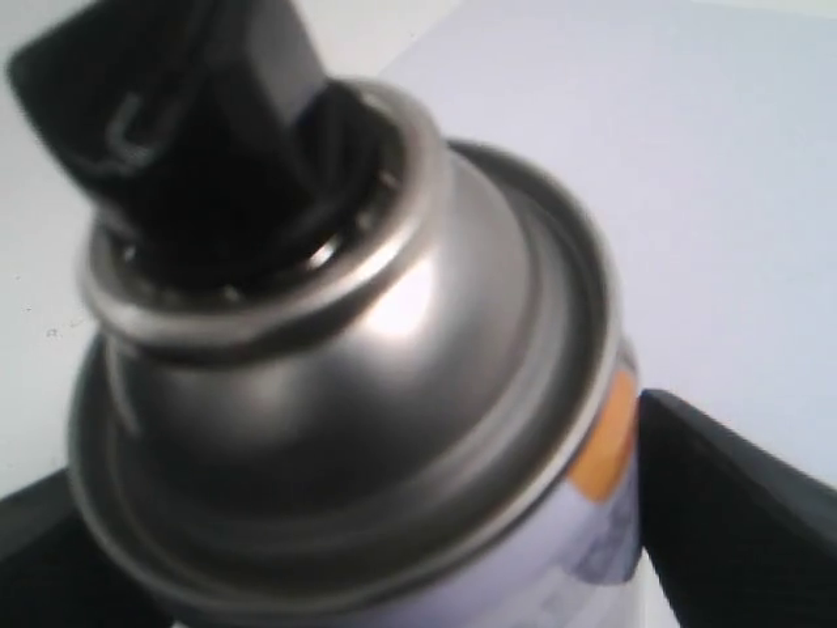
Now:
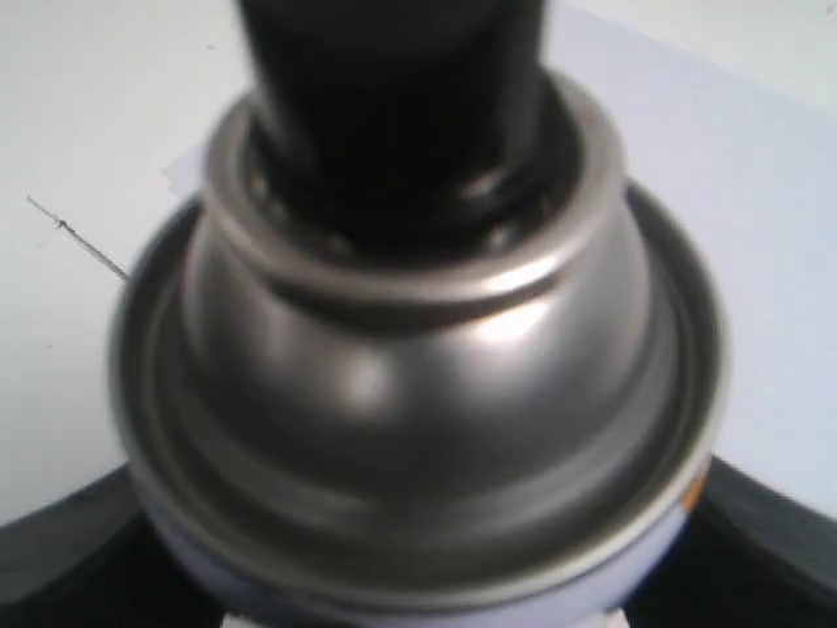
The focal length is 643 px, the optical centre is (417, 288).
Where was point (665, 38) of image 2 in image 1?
out of view
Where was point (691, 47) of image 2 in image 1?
out of view
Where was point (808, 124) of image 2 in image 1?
out of view
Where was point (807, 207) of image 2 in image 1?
out of view
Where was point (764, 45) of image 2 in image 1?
out of view
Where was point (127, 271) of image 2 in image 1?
hidden
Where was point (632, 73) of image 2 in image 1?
[693, 30]
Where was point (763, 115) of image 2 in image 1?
out of view
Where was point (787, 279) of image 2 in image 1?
out of view
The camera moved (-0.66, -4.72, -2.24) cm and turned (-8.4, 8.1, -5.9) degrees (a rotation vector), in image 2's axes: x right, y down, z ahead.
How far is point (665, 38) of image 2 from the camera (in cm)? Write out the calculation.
In image 1: out of view, so can't triangulate
Depth by eye ≈ 33.8 cm
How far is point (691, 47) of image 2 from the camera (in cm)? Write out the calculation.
In image 1: out of view, so can't triangulate
Depth by eye ≈ 33.3 cm
